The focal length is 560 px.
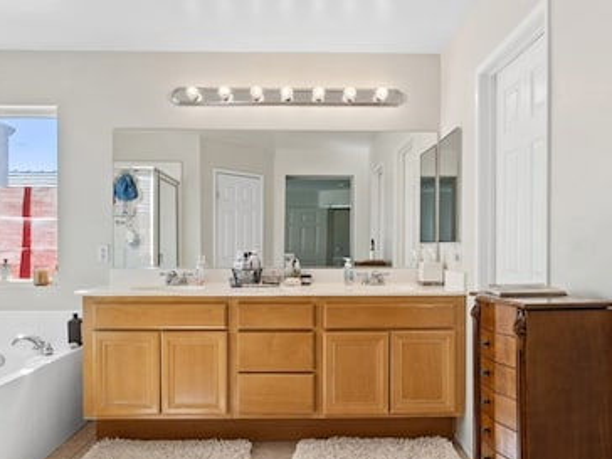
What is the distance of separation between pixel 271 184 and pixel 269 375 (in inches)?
49.6

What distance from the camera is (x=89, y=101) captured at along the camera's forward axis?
3.71 meters

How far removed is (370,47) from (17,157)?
244cm

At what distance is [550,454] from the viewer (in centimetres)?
142

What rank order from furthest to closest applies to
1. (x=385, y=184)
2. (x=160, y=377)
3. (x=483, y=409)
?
(x=385, y=184), (x=160, y=377), (x=483, y=409)

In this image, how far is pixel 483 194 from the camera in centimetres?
284

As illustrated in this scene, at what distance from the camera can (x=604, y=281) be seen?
164cm

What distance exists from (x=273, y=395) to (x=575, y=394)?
6.42 ft

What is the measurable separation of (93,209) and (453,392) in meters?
2.52

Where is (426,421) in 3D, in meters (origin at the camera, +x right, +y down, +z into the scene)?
(0.71, 1.13, 3.25)

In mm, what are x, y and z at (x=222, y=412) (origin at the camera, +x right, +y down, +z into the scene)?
(-464, 1027, 3109)

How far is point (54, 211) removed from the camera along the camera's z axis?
3.80m

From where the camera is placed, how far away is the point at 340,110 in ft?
12.3

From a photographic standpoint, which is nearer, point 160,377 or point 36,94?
point 160,377

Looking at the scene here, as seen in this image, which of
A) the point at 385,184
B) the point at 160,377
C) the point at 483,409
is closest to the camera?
the point at 483,409

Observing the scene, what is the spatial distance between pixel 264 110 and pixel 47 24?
1334 millimetres

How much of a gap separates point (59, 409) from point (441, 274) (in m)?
2.37

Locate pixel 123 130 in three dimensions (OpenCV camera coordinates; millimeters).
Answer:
(-1187, -643, 3714)

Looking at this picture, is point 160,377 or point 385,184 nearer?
point 160,377

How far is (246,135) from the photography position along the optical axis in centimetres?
373

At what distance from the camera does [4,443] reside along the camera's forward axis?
261 centimetres

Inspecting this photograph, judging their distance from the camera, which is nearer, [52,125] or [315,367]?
[315,367]

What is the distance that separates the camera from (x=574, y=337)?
1450 millimetres
